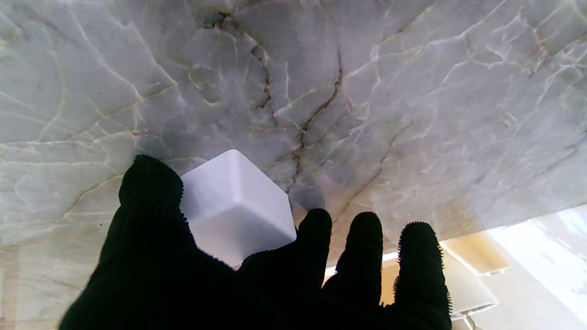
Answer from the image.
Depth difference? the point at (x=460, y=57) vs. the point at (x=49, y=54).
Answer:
3.0 cm.
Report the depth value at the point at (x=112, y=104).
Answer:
9.1 cm.
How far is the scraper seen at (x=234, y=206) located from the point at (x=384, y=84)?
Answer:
8.3 cm.
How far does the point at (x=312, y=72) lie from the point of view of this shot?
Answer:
9.7 cm.
